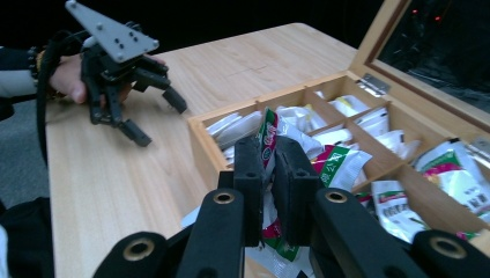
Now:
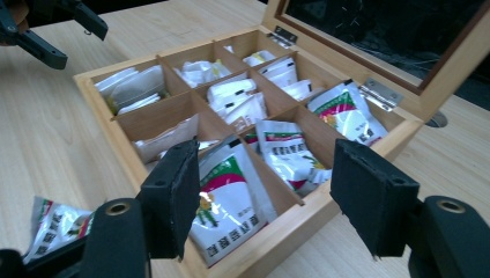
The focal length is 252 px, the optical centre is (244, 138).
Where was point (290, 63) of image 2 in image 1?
[384, 113]
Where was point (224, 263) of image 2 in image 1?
out of view
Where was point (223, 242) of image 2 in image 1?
out of view
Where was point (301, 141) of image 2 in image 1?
[405, 201]
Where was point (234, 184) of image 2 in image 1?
hidden
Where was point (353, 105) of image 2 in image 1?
[459, 166]
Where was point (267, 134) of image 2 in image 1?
[379, 196]
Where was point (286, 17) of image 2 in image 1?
[377, 65]
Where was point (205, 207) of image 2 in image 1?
hidden
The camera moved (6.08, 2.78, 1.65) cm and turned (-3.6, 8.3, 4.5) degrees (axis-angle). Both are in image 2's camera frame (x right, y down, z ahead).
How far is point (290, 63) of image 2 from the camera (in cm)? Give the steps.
In image 1: (384, 113)
Lens distortion: small
With the camera's turn undone = (384, 113) rotated by (3.6, -8.3, -4.5) degrees = (338, 90)
Parallax in x = 338 - 290 = 48 px
Pixels from centre = 338 - 244 = 94 px
Depth = (focal length * move right - pixels from centre * move ahead) / parallax = (252 * 6.08 - 94 * 1.65) / 48 = (1532.16 - 155.1) / 48 = 1377.06 / 48 = 28.7 cm
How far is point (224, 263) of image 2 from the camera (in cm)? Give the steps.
In image 1: out of view, so can't triangulate
Estimated depth ~ 13.2 cm
